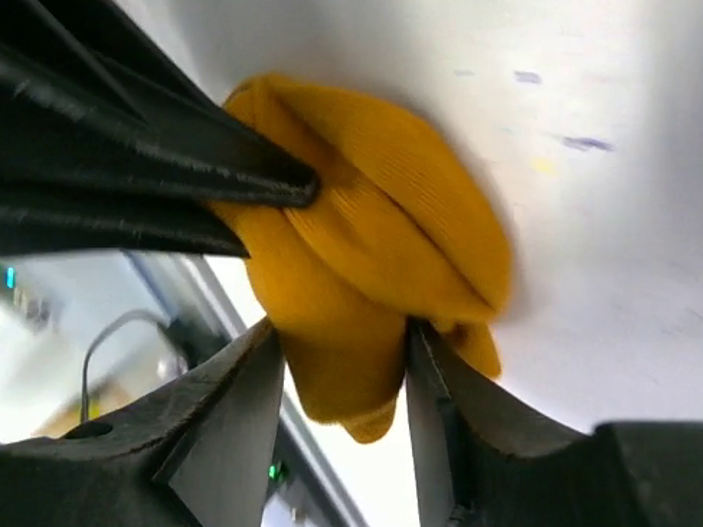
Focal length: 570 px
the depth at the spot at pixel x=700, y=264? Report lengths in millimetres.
101 millimetres
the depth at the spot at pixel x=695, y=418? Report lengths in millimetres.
125 millimetres
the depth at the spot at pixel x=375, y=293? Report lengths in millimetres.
122 millimetres
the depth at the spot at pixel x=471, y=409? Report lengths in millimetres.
84 millimetres
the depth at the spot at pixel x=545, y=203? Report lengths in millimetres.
115 millimetres
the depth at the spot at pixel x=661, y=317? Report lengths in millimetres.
114 millimetres
